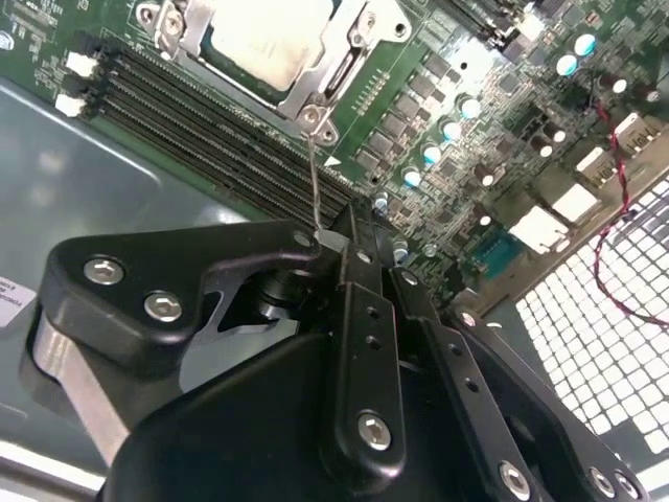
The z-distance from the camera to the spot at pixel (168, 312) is 6.8cm.
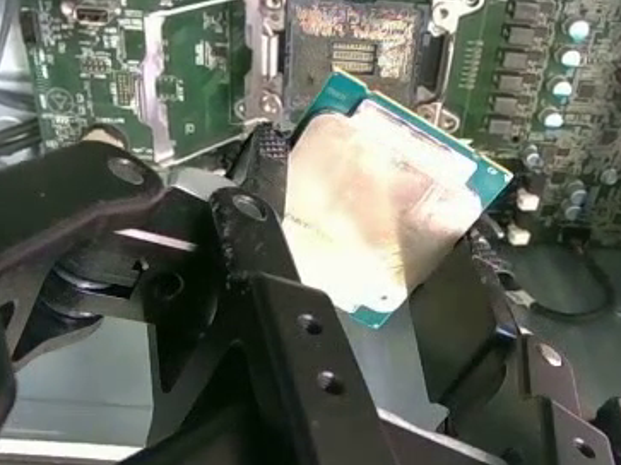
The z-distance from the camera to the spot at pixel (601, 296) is 31.4cm.
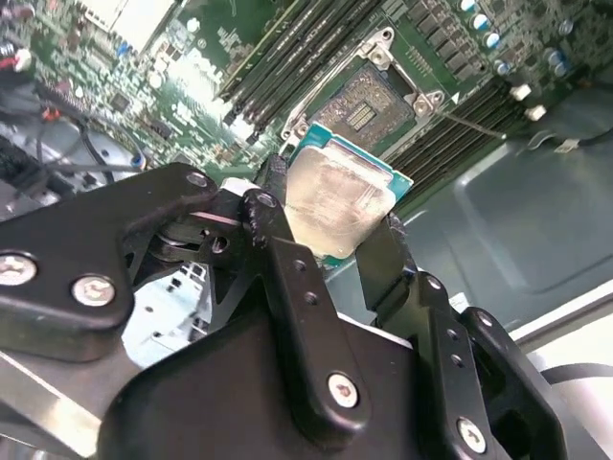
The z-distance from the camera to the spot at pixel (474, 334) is 10.6cm.
